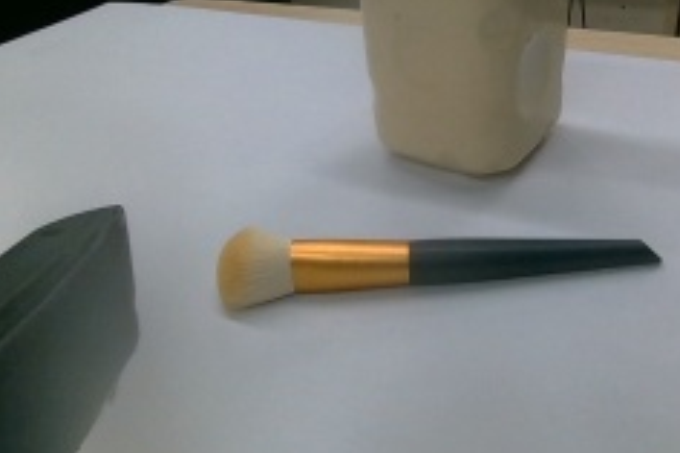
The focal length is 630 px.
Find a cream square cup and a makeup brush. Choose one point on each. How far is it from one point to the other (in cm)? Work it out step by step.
Cream square cup: pixel (465, 4), depth ≈ 25.8 cm
Makeup brush: pixel (269, 266), depth ≈ 24.0 cm
Difference across the image ≈ 13.1 cm
Depth difference = 25.8 - 24.0 = 1.8 cm
Total distance = sqrt(difference across the image^2 + depth difference^2) = sqrt(13.1^2 + 1.8^2) = 13.2 cm
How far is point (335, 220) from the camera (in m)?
0.292
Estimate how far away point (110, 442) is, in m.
0.200
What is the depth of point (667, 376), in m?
0.198
